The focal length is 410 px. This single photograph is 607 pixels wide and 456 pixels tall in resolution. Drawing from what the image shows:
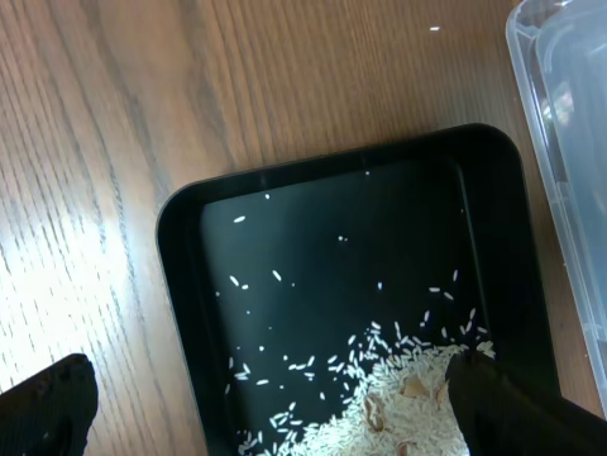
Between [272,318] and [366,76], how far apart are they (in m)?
0.151

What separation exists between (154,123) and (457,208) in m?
0.183

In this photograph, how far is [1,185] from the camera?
0.689 ft

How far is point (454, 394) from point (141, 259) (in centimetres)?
18.2

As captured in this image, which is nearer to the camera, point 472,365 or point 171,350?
point 472,365

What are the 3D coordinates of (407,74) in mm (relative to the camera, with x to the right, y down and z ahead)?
(61, -91, 248)

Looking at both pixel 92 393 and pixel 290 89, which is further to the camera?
pixel 290 89

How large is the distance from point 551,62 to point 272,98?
0.169 m

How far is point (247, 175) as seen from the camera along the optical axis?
0.202m

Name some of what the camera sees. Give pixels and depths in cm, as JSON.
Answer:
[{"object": "black tray", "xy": [178, 253], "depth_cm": 21.6}]

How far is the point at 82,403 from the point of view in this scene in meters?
0.087

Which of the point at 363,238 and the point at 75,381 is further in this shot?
the point at 363,238

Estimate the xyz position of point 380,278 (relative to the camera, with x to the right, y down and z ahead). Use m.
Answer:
(0.044, 0.029, 0.247)

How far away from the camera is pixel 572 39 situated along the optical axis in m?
0.255

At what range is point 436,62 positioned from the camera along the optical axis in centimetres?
25.1

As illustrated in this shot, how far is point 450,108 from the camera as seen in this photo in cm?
25.3

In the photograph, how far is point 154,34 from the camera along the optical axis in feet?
0.725

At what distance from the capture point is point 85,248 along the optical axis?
0.219m
